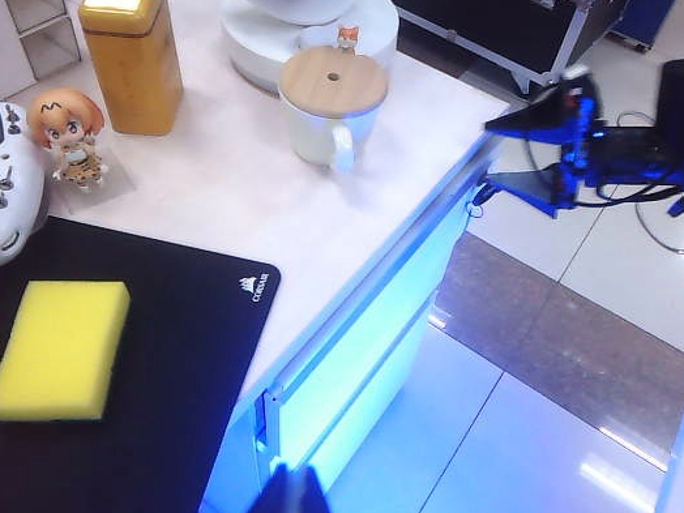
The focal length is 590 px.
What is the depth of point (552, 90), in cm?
58.8
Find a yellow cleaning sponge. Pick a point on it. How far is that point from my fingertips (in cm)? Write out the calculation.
Where the fingertips would meet: pixel (294, 475), depth ~ 9.5 cm
Yellow cleaning sponge: pixel (56, 366), depth ~ 40.4 cm
Ahead = object depth - fingertip depth = 40.4 - 9.5 = 30.9 cm
Right of the fingertips ~ -19.1 cm
Down from the fingertips ~ 4.9 cm
Straight-line distance = sqrt(ahead**2 + right**2 + down**2) = sqrt(30.9**2 + (-19.1)**2 + 4.9**2) = 36.7 cm
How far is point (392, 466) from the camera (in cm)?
115.2
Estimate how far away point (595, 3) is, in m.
1.634
